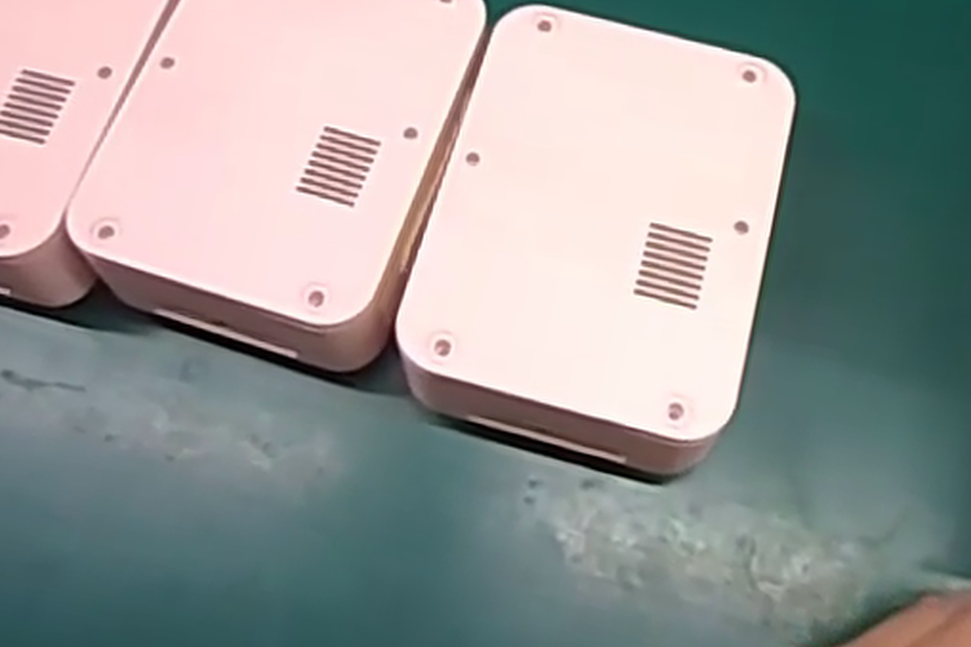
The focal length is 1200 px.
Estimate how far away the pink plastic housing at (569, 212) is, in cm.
38.1
